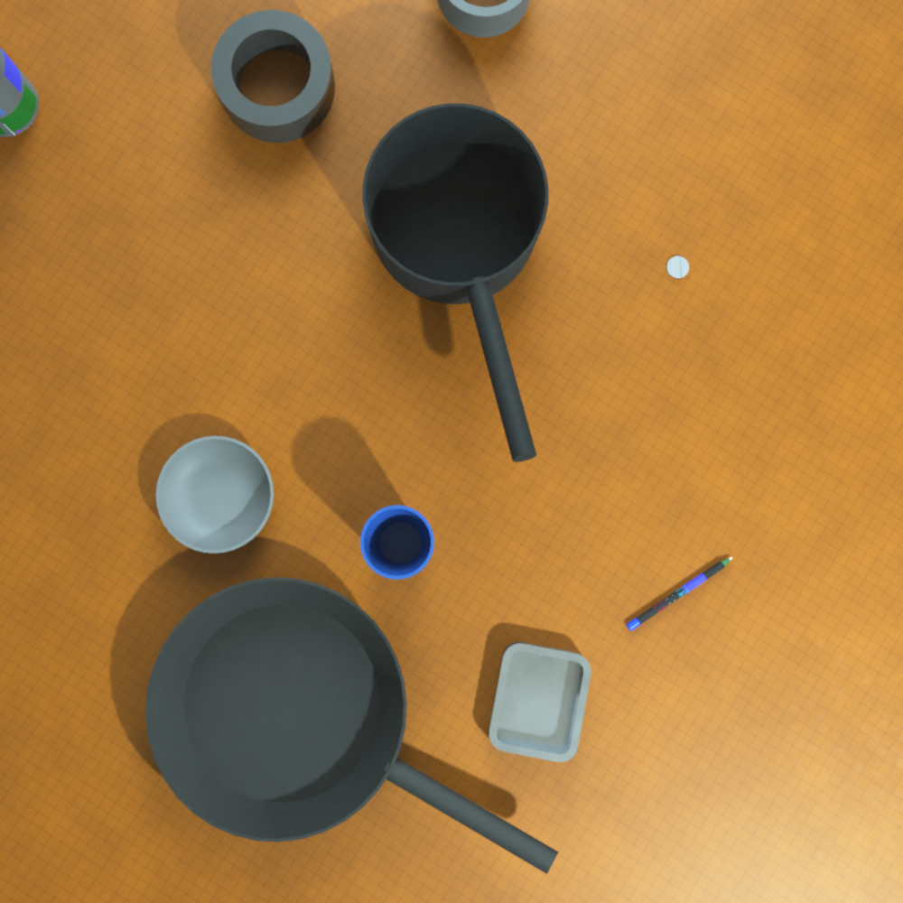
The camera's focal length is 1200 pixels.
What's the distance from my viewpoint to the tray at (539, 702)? 115.1cm
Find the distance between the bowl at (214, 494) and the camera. 116.3cm
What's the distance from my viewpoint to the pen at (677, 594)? 115.6cm
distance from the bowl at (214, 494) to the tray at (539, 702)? 37.1cm
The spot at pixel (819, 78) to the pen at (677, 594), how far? 53.6cm
